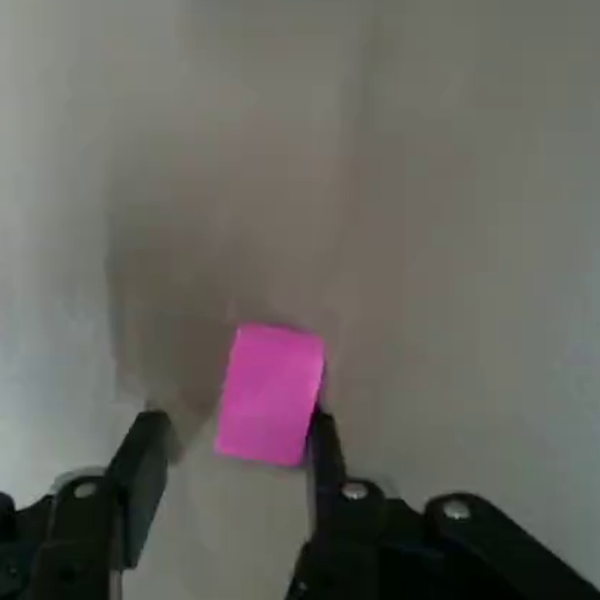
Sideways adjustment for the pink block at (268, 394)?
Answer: Right: 0.9 cm
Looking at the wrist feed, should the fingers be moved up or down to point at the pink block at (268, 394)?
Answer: Up
